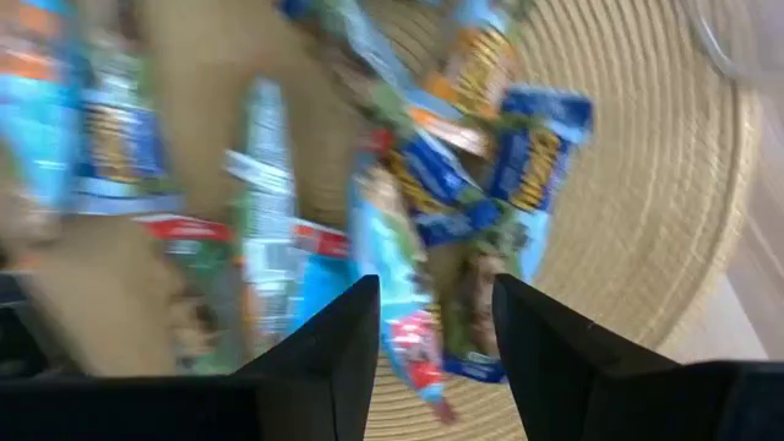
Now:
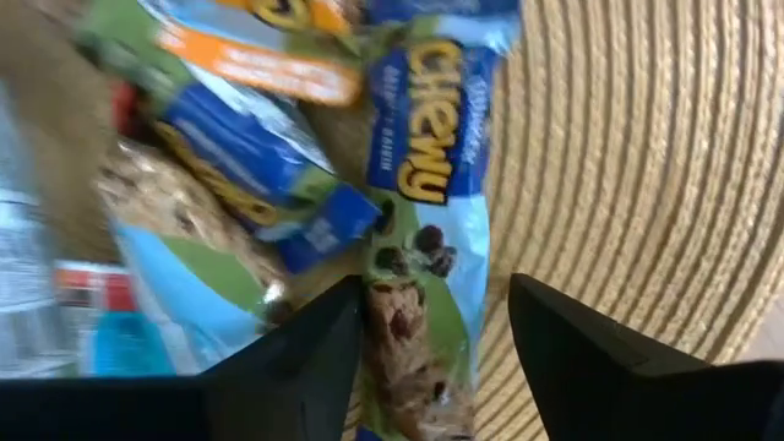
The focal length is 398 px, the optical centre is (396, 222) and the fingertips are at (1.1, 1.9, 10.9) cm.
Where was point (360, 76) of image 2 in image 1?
[493, 141]
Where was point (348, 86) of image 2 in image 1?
[485, 145]
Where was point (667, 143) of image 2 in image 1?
[651, 202]
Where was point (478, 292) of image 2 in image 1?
[534, 264]
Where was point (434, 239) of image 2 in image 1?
[522, 230]
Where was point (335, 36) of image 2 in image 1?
[486, 119]
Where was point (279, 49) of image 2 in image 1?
[456, 122]
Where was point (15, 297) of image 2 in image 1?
[271, 234]
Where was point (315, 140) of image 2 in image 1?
[465, 171]
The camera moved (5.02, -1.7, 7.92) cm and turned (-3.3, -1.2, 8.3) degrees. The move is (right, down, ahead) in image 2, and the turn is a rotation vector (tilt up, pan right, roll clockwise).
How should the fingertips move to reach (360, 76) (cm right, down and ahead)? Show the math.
Same point in image 1: (493, 141)
Lens distortion: small
Without the rotation = (493, 141) rotated by (3.3, 1.2, -8.3) degrees = (489, 102)
Shift in x = 489 - 360 = 129 px
Pixels from centre = 489 - 396 = 93 px
Depth = (focal length × move right - pixels from centre × move ahead) / shift = (398 × 5.02 - 93 × 7.92) / 129 = (1997.96 - 736.56) / 129 = 1261.4 / 129 = 9.8 cm
Right of the camera = (x - centre x) × depth / focal length = (360 - 396) × 9.8 / 398 = -0.9 cm
Down from the camera = (y - centre y) × depth / focal length = (76 - 222) × 9.8 / 398 = -3.6 cm
Offset = (right, down, depth) - fingertips = (-0.9, -3.6, 9.8) - (1.1, 1.9, 10.9) = (-2.0, -5.5, -1.1) cm
Between the fingers? no
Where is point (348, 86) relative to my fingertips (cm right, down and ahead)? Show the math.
Same point in image 1: (485, 145)
Lens distortion: small
Without the rotation = (485, 145) rotated by (3.3, 1.2, -8.3) degrees = (481, 108)
Shift in x = 481 - 348 = 133 px
Pixels from centre = 481 - 396 = 85 px
Depth = (focal length × move right - pixels from centre × move ahead) / shift = (398 × 5.02 - 85 × 7.92) / 133 = (1997.96 - 673.2) / 133 = 1324.76 / 133 = 10.0 cm
Right of the camera = (x - centre x) × depth / focal length = (348 - 396) × 10.0 / 398 = -1.2 cm
Down from the camera = (y - centre y) × depth / focal length = (86 - 222) × 10.0 / 398 = -3.4 cm
Offset = (right, down, depth) - fingertips = (-1.2, -3.4, 10.0) - (1.1, 1.9, 10.9) = (-2.3, -5.3, -0.9) cm
Between the fingers? no
